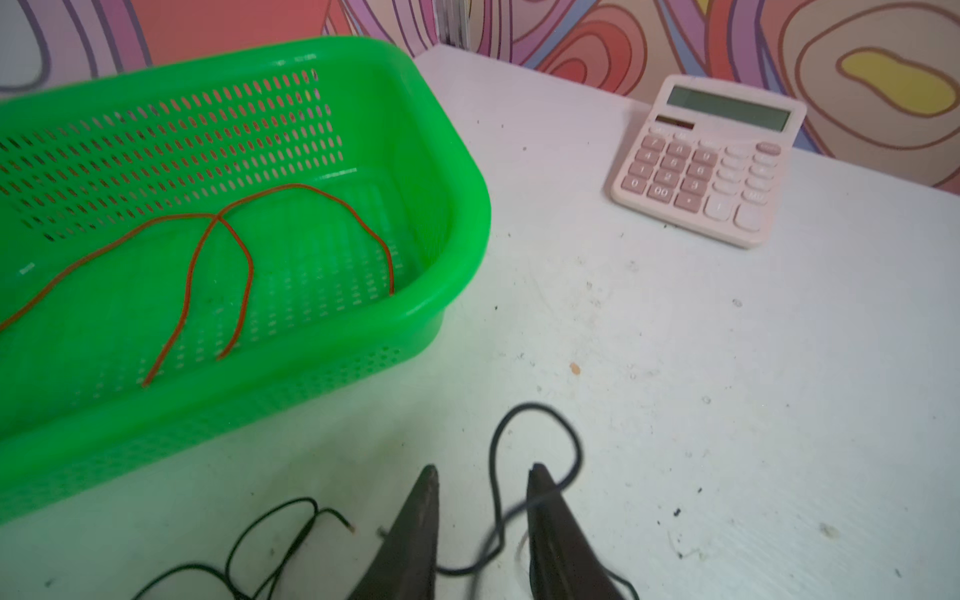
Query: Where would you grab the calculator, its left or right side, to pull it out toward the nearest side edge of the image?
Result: right
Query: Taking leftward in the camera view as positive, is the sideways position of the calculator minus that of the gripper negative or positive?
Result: negative
